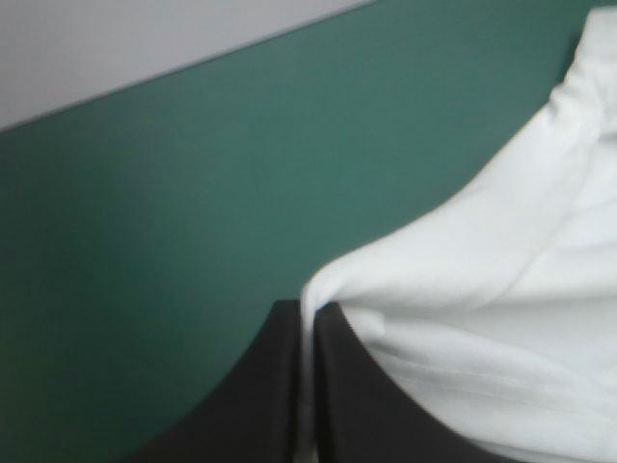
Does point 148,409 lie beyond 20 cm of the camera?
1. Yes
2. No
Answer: 1
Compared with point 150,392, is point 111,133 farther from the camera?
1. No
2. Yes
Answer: 2
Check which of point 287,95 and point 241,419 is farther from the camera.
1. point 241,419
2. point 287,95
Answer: 2
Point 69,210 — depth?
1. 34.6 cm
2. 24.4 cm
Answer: 1
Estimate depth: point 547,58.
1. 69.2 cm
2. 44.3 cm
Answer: 2
